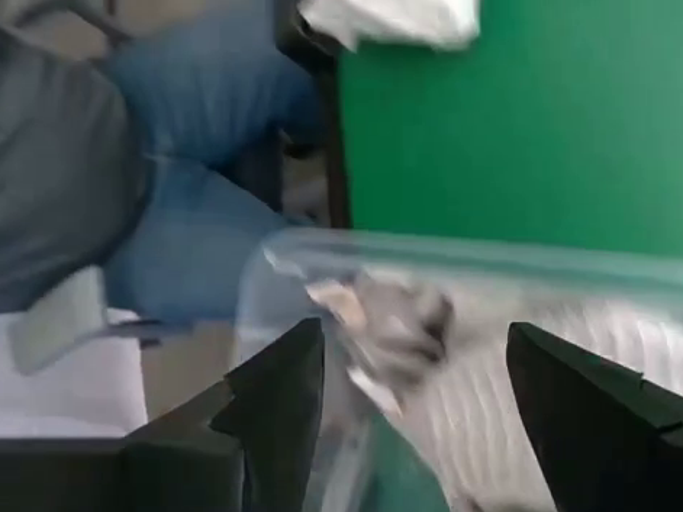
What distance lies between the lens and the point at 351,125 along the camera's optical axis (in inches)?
15.09

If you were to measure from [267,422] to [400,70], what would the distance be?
1.134 feet

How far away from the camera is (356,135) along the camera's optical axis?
0.38 m

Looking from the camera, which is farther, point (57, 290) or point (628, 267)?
point (57, 290)

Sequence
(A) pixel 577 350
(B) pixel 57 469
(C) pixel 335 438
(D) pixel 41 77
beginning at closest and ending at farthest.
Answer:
(B) pixel 57 469 → (A) pixel 577 350 → (C) pixel 335 438 → (D) pixel 41 77

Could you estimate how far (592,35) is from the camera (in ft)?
0.94

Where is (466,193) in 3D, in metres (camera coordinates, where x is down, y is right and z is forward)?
(-0.044, 0.088, 0.324)

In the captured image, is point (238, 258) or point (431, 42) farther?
point (238, 258)

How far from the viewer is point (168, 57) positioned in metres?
0.78

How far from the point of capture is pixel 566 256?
28.3cm

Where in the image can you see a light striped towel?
(644, 347)

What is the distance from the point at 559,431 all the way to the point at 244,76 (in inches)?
31.59

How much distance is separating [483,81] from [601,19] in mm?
79

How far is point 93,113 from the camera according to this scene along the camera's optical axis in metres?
0.69

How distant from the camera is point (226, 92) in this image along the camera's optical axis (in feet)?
2.58

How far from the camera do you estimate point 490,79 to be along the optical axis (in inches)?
12.64

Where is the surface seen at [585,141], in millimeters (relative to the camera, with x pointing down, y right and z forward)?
(-72, 153, 283)

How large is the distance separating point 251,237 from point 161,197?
16.6 cm
